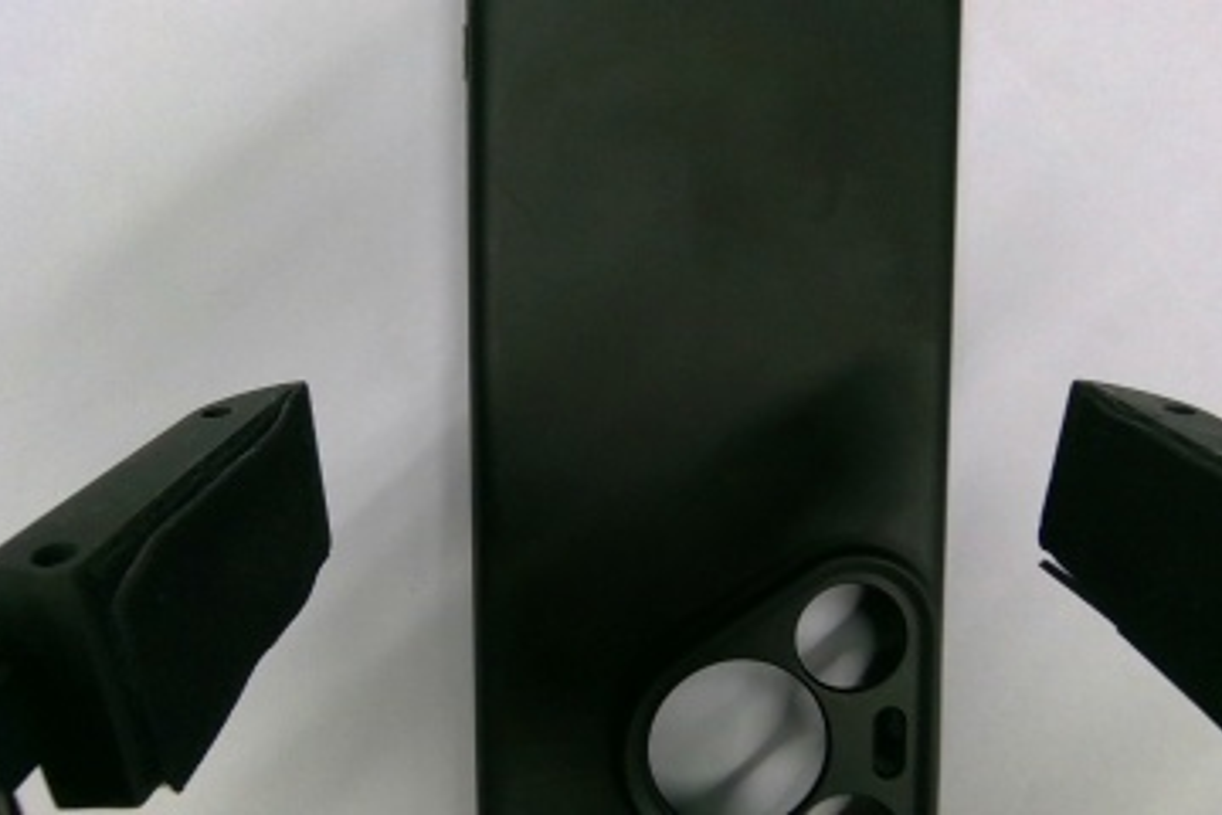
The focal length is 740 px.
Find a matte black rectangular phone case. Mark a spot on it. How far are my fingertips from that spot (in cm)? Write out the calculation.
Where the fingertips would meet: pixel (701, 457), depth ≈ 11.4 cm
Matte black rectangular phone case: pixel (711, 137), depth ≈ 11.5 cm
Forward = object depth - fingertip depth = 11.5 - 11.4 = 0.1 cm
Right of the fingertips ≈ 0.2 cm
Down from the fingertips ≈ -5.0 cm
Distance = sqrt(forward^2 + right^2 + down^2) = sqrt(0.1^2 + 0.2^2 + (-5.0)^2) = 5.0 cm
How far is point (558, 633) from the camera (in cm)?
11.8
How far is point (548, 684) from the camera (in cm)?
11.8
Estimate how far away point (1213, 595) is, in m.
0.070
